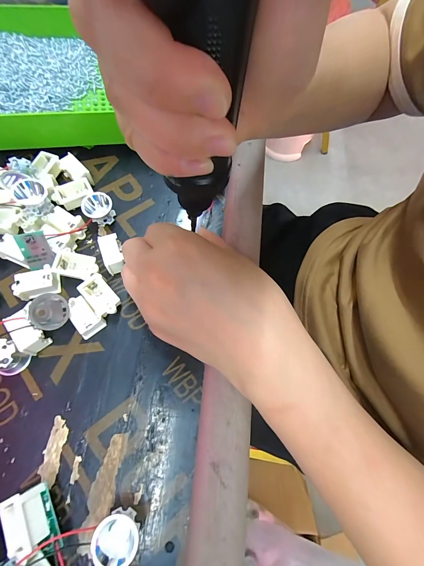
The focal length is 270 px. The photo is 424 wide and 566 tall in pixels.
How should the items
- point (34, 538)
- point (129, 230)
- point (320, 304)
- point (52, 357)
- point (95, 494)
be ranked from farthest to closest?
point (320, 304) → point (129, 230) → point (52, 357) → point (95, 494) → point (34, 538)

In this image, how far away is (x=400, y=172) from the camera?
1159 millimetres

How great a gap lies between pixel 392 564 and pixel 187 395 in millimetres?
149

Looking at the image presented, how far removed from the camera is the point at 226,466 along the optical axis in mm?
157

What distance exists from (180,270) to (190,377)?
0.085m

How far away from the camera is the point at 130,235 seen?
22.0 centimetres

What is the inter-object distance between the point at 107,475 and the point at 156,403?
0.047 meters

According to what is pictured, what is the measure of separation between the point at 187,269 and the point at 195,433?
109mm

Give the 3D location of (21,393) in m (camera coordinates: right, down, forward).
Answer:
(-0.123, 0.071, 0.171)

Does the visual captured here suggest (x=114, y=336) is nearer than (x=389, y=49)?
Yes

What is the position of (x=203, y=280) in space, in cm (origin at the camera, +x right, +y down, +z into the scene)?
(-0.5, -0.1, 13.9)

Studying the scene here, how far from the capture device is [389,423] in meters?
0.225

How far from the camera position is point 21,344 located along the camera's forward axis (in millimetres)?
165

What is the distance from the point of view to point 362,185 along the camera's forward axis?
117.2 cm

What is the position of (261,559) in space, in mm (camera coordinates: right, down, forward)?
(100, 557, 537)

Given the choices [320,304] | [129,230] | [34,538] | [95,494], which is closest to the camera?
[34,538]

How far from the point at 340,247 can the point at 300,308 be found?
0.284 ft

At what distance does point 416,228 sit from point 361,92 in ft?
0.447

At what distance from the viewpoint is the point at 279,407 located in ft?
0.480

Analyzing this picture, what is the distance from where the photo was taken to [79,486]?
15.6 centimetres

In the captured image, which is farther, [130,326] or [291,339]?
[130,326]

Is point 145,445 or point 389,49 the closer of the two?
point 145,445

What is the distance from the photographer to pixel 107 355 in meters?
0.184
